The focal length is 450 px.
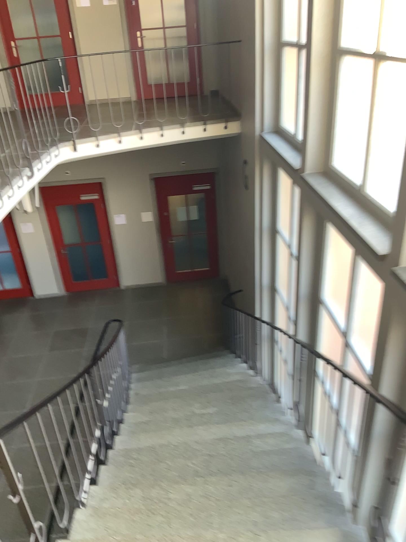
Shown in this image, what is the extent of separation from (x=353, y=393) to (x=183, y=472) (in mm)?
1399

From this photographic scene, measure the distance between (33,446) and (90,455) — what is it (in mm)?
1028

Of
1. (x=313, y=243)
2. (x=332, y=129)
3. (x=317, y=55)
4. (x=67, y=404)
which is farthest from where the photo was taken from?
(x=313, y=243)

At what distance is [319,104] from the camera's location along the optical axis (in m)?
3.44

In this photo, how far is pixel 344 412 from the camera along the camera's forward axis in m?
2.61

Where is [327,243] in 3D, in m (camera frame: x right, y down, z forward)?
(1.03, -0.22, 3.79)

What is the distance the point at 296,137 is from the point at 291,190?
61 cm

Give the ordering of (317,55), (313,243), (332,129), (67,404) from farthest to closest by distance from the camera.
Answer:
1. (313,243)
2. (332,129)
3. (317,55)
4. (67,404)

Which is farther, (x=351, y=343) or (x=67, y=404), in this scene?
(x=351, y=343)

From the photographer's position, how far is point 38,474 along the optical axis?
2.22 metres

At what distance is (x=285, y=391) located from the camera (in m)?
4.53

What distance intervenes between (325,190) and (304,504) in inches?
81.8

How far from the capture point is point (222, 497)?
2.86 meters

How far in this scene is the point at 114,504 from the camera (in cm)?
284

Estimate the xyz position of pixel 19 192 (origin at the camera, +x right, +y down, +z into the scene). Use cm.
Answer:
(-171, -71, 420)

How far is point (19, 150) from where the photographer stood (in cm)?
425

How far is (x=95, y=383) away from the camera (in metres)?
3.40

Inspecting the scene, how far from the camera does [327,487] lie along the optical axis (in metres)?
2.81

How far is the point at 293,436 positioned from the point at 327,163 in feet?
7.31

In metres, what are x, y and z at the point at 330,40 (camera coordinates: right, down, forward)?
(0.90, -1.63, 3.24)

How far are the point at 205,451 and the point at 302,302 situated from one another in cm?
165

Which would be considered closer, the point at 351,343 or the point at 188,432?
the point at 351,343
